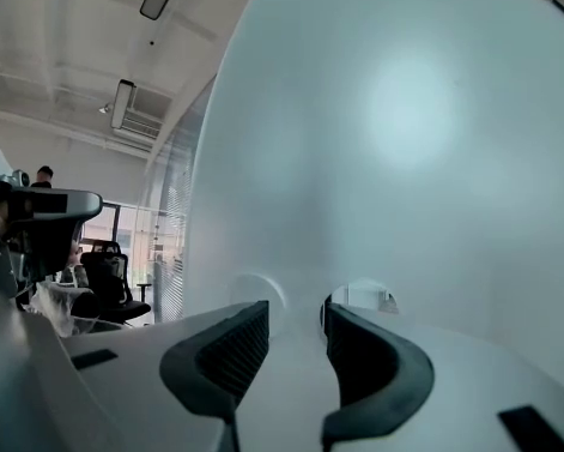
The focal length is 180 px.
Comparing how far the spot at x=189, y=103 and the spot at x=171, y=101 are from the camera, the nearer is the spot at x=189, y=103.
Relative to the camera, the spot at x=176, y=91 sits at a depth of 2.50 metres.
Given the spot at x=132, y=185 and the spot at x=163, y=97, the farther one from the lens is the spot at x=132, y=185.
